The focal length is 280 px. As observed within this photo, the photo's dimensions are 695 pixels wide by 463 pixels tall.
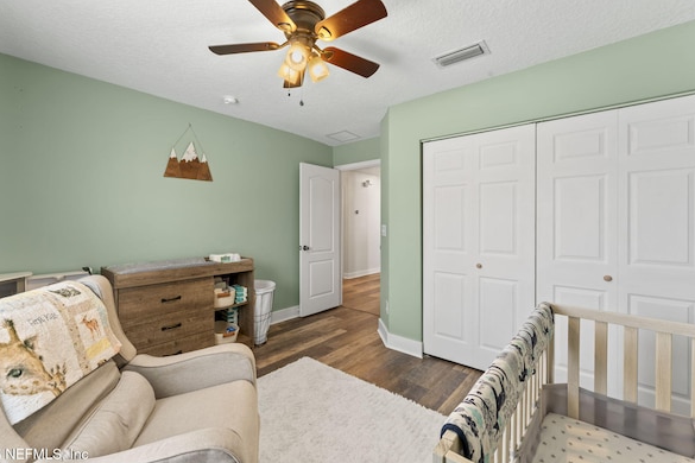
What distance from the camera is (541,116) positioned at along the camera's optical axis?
2097 mm

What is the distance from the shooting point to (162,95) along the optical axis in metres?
2.51

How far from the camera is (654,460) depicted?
1.08 m

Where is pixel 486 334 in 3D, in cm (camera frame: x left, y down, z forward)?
(-114, 84, 242)

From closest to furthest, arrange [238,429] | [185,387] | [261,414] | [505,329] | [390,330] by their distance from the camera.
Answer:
1. [238,429]
2. [185,387]
3. [261,414]
4. [505,329]
5. [390,330]

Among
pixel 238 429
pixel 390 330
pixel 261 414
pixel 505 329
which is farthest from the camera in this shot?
pixel 390 330

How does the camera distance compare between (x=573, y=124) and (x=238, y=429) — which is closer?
(x=238, y=429)

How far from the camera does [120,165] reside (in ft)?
7.70

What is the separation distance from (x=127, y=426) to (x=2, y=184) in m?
2.04

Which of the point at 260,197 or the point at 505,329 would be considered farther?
the point at 260,197

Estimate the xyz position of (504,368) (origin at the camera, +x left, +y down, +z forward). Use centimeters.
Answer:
(-48, 42, 90)

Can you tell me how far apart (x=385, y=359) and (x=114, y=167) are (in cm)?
290

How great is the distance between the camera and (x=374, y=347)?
2.90 m

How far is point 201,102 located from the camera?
105 inches

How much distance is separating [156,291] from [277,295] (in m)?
1.54

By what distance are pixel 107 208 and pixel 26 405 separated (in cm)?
195

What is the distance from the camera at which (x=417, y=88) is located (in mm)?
2449

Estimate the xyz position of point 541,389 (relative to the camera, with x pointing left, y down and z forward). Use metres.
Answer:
(-0.88, 0.72, 1.36)

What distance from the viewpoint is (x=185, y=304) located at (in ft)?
7.68

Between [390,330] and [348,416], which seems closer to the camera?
[348,416]

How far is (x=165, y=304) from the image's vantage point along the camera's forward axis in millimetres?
2228

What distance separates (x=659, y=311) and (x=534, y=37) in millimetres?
1829

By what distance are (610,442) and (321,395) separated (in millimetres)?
1546
